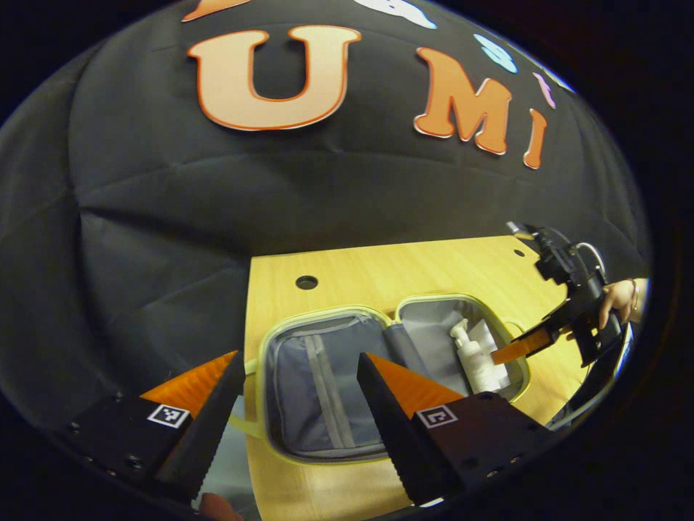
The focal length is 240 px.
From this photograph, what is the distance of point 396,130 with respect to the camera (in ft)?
1.475

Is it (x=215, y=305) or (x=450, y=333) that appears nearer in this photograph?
(x=450, y=333)

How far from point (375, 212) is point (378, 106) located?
0.316 metres

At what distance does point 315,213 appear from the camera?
1.863 feet

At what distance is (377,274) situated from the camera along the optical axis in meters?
0.647

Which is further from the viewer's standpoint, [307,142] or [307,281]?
[307,281]

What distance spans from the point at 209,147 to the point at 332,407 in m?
0.587

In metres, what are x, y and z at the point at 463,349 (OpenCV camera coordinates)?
(0.243, 0.195, 0.391)

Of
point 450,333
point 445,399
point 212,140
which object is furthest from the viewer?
point 450,333

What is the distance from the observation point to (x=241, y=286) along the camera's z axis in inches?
25.60

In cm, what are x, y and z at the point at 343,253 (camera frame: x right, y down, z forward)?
(-0.9, -2.4, 71.2)

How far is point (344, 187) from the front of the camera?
535 mm

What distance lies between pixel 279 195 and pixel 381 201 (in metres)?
0.264

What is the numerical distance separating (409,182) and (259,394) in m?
0.613

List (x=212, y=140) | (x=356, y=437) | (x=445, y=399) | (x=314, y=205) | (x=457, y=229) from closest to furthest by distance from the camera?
(x=445, y=399), (x=356, y=437), (x=212, y=140), (x=314, y=205), (x=457, y=229)

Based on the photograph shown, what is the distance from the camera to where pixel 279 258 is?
0.658 m

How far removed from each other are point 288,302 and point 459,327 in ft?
1.283

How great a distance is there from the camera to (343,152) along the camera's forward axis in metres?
0.465

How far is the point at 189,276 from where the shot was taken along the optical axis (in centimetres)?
54.3

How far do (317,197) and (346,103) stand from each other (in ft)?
0.866

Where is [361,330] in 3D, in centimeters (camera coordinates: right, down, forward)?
(3.0, 14.0, 39.6)

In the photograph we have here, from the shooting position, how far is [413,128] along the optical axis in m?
0.451

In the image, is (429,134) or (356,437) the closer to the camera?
(356,437)
